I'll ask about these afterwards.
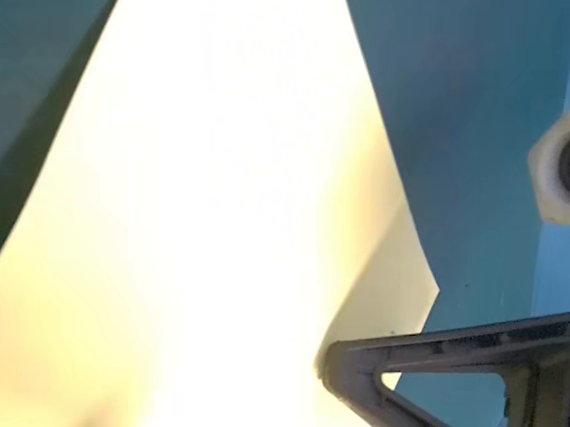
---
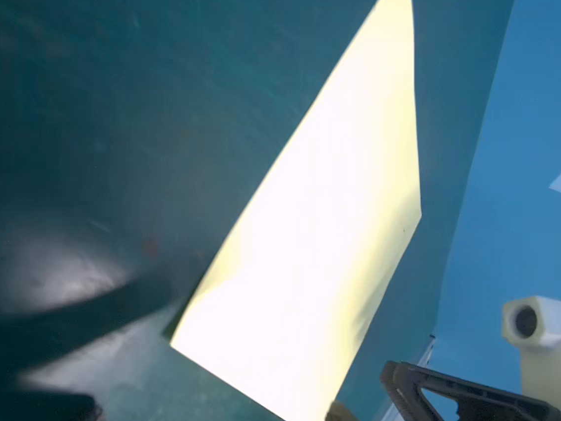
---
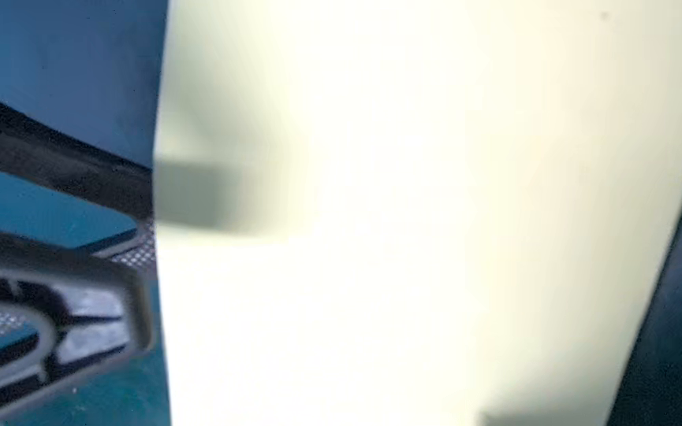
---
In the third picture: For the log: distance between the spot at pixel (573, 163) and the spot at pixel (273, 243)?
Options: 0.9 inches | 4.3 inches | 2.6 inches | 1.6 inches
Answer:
2.6 inches
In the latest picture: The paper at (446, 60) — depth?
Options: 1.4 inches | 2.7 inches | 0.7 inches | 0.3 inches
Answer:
2.7 inches
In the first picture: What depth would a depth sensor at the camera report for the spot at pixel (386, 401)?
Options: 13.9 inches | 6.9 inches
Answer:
6.9 inches
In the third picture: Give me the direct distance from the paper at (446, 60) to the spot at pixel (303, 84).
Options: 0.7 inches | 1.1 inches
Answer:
1.1 inches
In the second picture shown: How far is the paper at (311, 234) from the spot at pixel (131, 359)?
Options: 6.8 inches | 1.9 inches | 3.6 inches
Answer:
3.6 inches
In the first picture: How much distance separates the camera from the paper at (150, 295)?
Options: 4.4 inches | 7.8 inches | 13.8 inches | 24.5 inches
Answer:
4.4 inches
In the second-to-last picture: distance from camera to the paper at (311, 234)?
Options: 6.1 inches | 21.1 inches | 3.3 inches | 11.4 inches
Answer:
6.1 inches
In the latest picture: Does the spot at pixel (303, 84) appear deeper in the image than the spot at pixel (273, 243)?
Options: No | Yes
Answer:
No
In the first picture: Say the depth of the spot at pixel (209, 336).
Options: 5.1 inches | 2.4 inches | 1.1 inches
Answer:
5.1 inches
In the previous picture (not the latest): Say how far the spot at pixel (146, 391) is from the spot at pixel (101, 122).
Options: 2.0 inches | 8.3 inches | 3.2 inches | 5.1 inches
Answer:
3.2 inches
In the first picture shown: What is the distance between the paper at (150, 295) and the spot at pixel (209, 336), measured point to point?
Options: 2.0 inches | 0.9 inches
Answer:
0.9 inches
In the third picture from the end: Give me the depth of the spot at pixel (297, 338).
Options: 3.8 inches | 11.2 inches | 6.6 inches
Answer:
6.6 inches
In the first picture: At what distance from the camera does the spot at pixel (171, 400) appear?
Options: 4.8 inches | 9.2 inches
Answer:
4.8 inches
